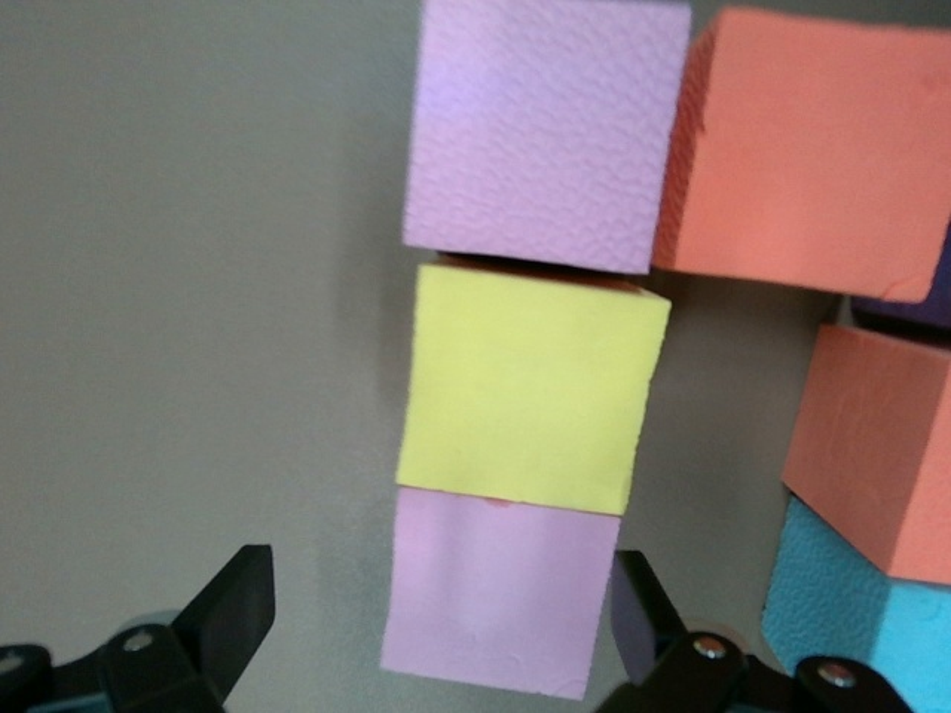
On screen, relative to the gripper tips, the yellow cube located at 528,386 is higher.
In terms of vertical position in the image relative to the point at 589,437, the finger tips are further down.
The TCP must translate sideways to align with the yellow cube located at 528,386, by 1 inch right.
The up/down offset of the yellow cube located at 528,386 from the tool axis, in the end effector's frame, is 2 inches up.
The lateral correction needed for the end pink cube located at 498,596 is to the right.
